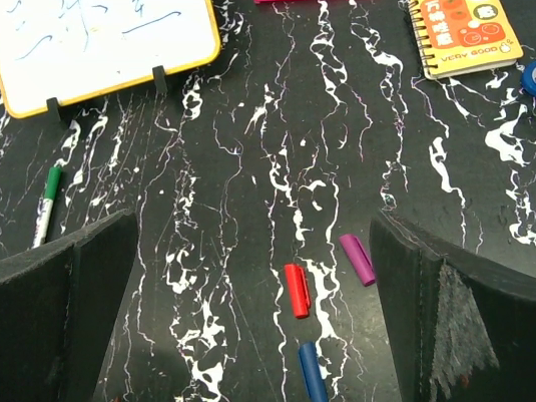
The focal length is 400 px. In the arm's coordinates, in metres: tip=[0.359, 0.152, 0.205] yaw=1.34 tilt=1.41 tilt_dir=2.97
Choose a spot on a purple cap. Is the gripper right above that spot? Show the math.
Purple cap: pixel (350, 242)
Spot straight below the gripper: (342, 307)
Error right in the image: about 0.014 m
Error up in the image: about 0.047 m
Image right, in the arm's axes = (cos(yaw), sin(yaw)) = (cos(1.34), sin(1.34)) = (0.229, 0.973)
Image up, in the arm's axes = (-sin(yaw), cos(yaw)) = (-0.973, 0.229)
Move = error right * image right + error up * image up = 0.014 * (0.229, 0.973) + 0.047 * (-0.973, 0.229) = (-0.043, 0.024) m
New position = tip + move = (0.359, 0.152) + (-0.043, 0.024) = (0.316, 0.176) m
Length of the move = sqrt((-0.043)^2 + 0.024^2) = 0.049 m
Lined up (within 0.02 m)? 0.049 >= 0.02, so no
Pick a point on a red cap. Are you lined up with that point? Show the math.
Red cap: pixel (297, 282)
Spot straight below the gripper: (342, 307)
Error right in the image: about -0.032 m
Error up in the image: about 0.020 m
Image right, in the arm's axes = (cos(yaw), sin(yaw)) = (cos(1.34), sin(1.34)) = (0.229, 0.973)
Image up, in the arm's axes = (-sin(yaw), cos(yaw)) = (-0.973, 0.229)
Move = error right * image right + error up * image up = -0.032 * (0.229, 0.973) + 0.020 * (-0.973, 0.229) = (-0.027, -0.027) m
New position = tip + move = (0.359, 0.152) + (-0.027, -0.027) = (0.332, 0.125) m
Length of the move = sqrt((-0.027)^2 + (-0.027)^2) = 0.038 m
Lined up (within 0.02 m)? 0.038 >= 0.02, so no
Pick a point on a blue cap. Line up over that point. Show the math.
Blue cap: pixel (315, 384)
Spot straight below the gripper: (342, 307)
Error right in the image: about -0.024 m
Error up in the image: about -0.053 m
Image right, in the arm's axes = (cos(yaw), sin(yaw)) = (cos(1.34), sin(1.34)) = (0.229, 0.973)
Image up, in the arm's axes = (-sin(yaw), cos(yaw)) = (-0.973, 0.229)
Move = error right * image right + error up * image up = -0.024 * (0.229, 0.973) + (-0.053) * (-0.973, 0.229) = (0.046, -0.035) m
New position = tip + move = (0.359, 0.152) + (0.046, -0.035) = (0.405, 0.117) m
Length of the move = sqrt(0.046^2 + (-0.035)^2) = 0.058 m
Already lined up (within 0.02 m)? 0.058 >= 0.02, so no
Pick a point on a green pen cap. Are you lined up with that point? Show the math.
Green pen cap: pixel (56, 171)
Spot straight below the gripper: (342, 307)
Error right in the image: about -0.316 m
Error up in the image: about 0.173 m
Image right, in the arm's axes = (cos(yaw), sin(yaw)) = (cos(1.34), sin(1.34)) = (0.229, 0.973)
Image up, in the arm's axes = (-sin(yaw), cos(yaw)) = (-0.973, 0.229)
Move = error right * image right + error up * image up = -0.316 * (0.229, 0.973) + 0.173 * (-0.973, 0.229) = (-0.241, -0.268) m
New position = tip + move = (0.359, 0.152) + (-0.241, -0.268) = (0.118, -0.116) m
Length of the move = sqrt((-0.241)^2 + (-0.268)^2) = 0.360 m
Lined up (within 0.02 m)? 0.360 >= 0.02, so no
